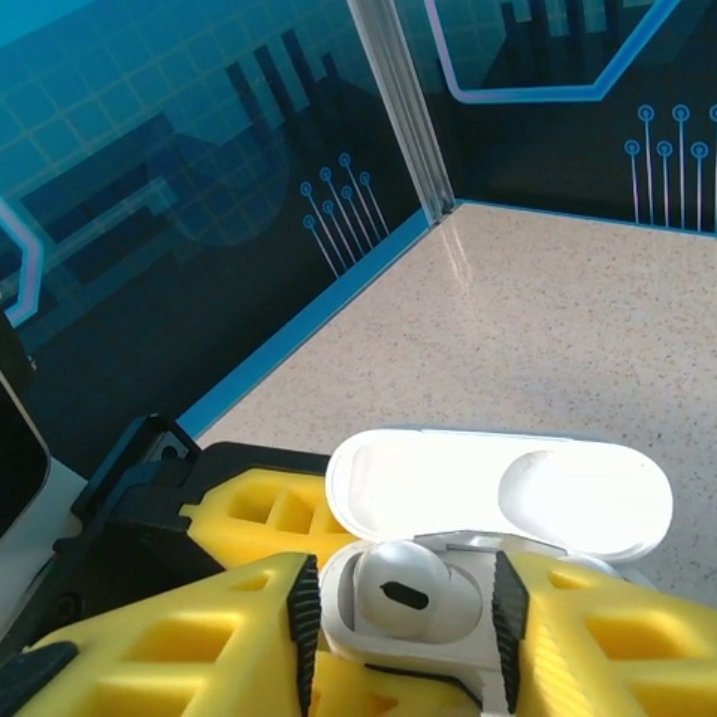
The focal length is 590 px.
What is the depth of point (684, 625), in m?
0.066
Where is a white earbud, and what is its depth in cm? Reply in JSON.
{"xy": [413, 596], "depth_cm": 9.5}
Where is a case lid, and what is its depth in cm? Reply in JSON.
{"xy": [595, 499], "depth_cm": 10.0}
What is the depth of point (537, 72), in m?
0.674
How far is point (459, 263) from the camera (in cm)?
75.9
